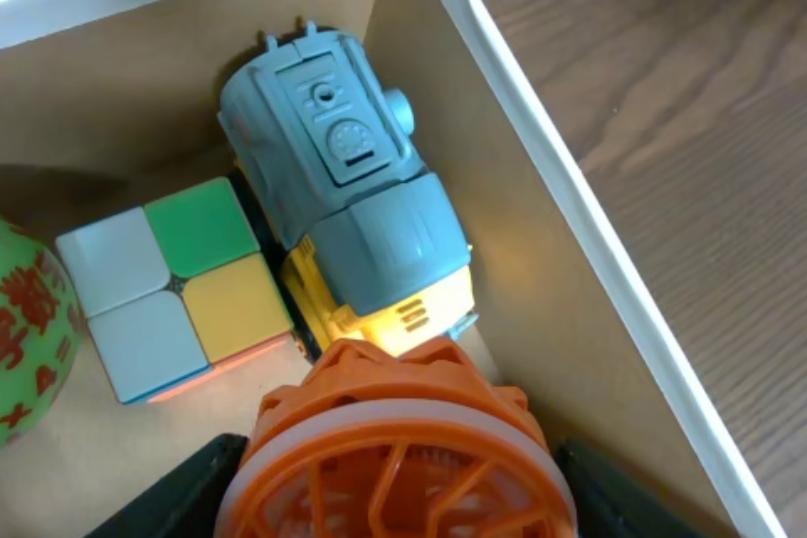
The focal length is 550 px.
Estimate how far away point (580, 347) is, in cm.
15.0
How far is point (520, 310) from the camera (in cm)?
17.3
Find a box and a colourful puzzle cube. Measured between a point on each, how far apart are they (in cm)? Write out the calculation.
Box: at (32, 101), depth ≈ 14.0 cm
Colourful puzzle cube: at (167, 263), depth ≈ 15.4 cm
Difference across the image ≈ 5.1 cm
Depth difference = 15.4 - 14.0 = 1.4 cm
Distance = sqrt(difference across the image^2 + depth difference^2) = sqrt(5.1^2 + 1.4^2) = 5.3 cm
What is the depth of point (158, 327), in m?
0.150
